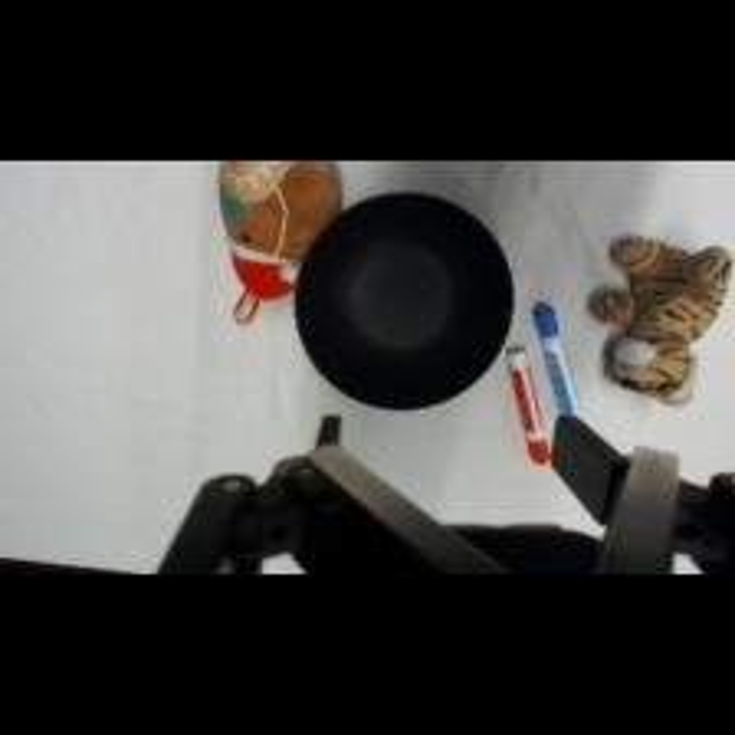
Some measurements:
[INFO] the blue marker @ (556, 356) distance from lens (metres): 0.372
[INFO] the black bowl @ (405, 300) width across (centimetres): 17.7
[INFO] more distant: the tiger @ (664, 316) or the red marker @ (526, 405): red marker
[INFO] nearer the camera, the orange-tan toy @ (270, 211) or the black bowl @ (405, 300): orange-tan toy
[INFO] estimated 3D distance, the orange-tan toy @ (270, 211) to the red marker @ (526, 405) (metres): 0.288
